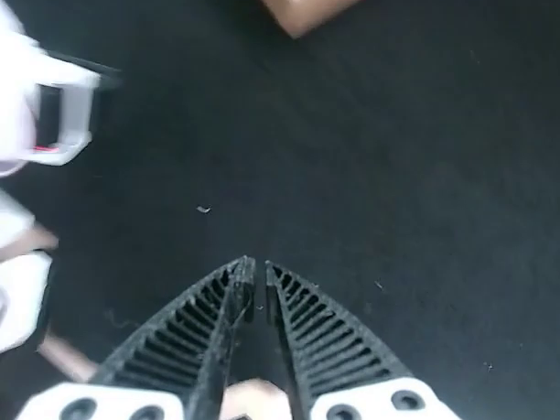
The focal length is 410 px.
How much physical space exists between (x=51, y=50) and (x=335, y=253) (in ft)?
0.84

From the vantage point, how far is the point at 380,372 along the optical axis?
0.285 ft

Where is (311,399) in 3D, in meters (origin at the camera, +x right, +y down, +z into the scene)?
(0.006, 0.036, 0.080)

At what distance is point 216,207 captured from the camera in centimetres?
29.0

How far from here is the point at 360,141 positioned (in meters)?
0.31

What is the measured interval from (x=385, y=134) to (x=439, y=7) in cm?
11.7

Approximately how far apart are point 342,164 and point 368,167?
0.02 metres

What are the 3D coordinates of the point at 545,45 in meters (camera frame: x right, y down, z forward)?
(0.210, -0.130, 0.330)

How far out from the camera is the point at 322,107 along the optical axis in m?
0.31

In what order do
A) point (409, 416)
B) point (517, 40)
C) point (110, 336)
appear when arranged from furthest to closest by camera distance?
point (517, 40) > point (110, 336) > point (409, 416)

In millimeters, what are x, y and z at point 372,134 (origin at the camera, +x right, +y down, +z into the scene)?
(69, -56, 307)

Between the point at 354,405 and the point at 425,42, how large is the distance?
0.31 meters

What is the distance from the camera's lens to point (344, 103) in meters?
0.31

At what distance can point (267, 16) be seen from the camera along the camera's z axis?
31.9 centimetres

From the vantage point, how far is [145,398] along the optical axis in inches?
2.89

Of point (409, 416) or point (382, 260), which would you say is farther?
point (382, 260)

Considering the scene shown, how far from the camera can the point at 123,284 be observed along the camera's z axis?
0.28m

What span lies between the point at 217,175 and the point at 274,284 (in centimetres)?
18.9

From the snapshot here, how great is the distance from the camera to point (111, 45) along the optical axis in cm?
30.7

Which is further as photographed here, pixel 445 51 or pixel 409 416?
pixel 445 51

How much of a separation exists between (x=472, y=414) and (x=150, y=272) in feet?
0.76

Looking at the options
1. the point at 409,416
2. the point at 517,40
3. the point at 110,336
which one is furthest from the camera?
the point at 517,40

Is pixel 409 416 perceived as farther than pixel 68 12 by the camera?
No
